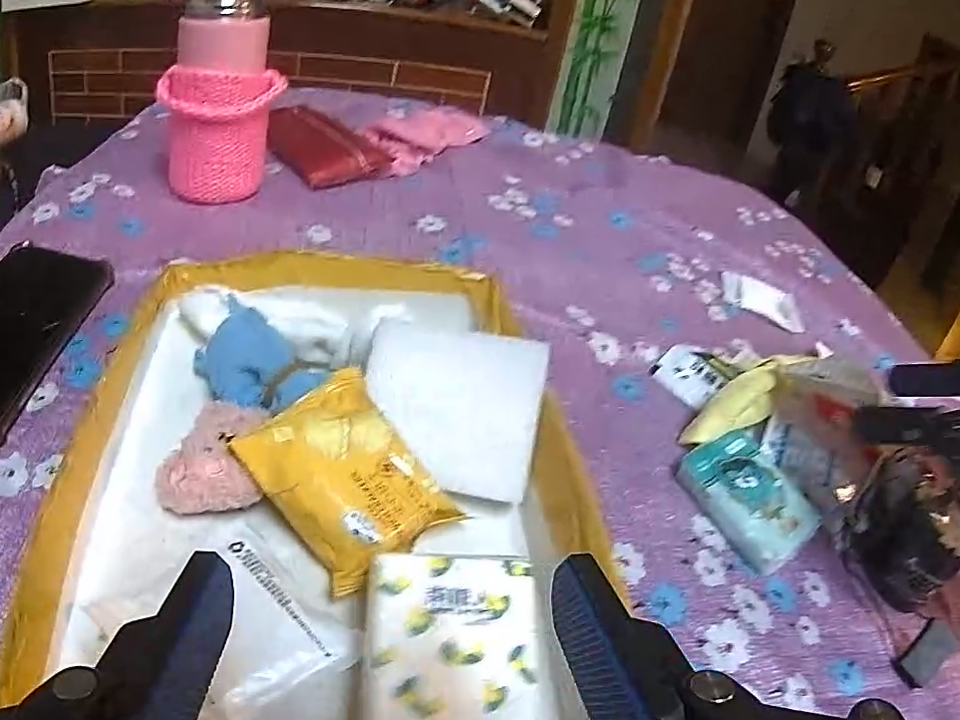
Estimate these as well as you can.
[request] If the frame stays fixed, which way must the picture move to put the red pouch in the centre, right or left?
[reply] right
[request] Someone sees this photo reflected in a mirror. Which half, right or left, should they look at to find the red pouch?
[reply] right
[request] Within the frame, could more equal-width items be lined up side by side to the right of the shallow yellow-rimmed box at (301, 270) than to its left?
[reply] yes
